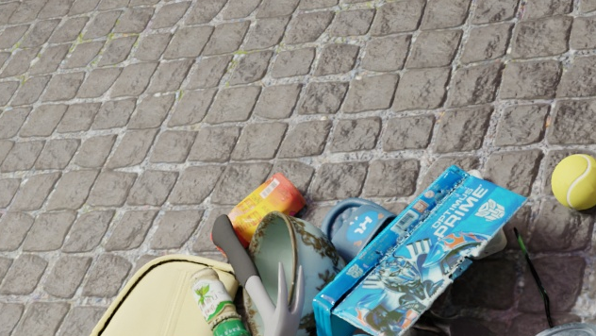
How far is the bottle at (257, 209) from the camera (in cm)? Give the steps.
Endpoints: (234, 230), (296, 187)
True span ≈ 10.4 cm
Span in pixels = √((296 − 234)² + (230 − 187)²) = 75 px
Focal length ≈ 870 px
Depth = focal length × true span ÷ span in pixels = 870 × 10.4 ÷ 75 = 120.6 cm
